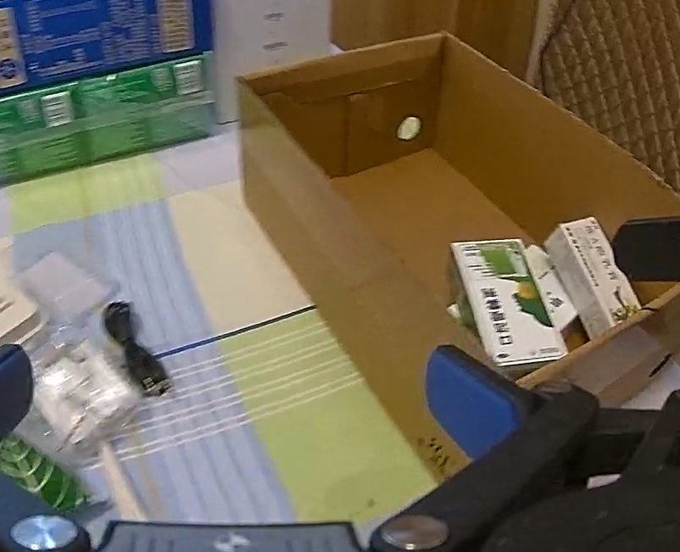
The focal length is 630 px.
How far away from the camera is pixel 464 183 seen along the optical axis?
583mm

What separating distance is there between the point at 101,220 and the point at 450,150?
0.33m

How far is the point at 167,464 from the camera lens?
0.37m

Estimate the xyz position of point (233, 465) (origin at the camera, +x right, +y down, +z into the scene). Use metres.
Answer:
(-0.061, 0.117, 0.371)

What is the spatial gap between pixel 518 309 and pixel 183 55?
14.61 inches

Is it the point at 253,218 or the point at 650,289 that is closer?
the point at 650,289

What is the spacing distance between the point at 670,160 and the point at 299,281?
0.60 meters

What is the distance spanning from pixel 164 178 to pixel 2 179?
158 mm

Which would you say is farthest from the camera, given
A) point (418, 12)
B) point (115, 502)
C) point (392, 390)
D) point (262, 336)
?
point (418, 12)

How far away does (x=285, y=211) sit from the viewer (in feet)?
1.49

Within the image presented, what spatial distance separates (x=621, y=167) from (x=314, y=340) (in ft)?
0.82

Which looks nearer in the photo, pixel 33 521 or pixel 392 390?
pixel 33 521

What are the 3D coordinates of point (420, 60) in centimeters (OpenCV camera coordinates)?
(7.5, -18.6, 53.2)

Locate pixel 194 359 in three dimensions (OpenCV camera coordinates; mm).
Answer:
(-99, 58, 426)

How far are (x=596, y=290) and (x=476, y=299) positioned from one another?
0.10 m

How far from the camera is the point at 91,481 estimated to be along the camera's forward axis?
1.149 feet

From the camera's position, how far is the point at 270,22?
22.75 inches

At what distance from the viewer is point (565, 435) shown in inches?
3.41

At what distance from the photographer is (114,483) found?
0.35m

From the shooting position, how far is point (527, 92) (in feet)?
1.55

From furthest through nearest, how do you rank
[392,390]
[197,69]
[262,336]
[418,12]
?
[418,12]
[197,69]
[262,336]
[392,390]

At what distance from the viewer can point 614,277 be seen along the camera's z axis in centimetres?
43.0

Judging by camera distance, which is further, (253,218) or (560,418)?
(253,218)
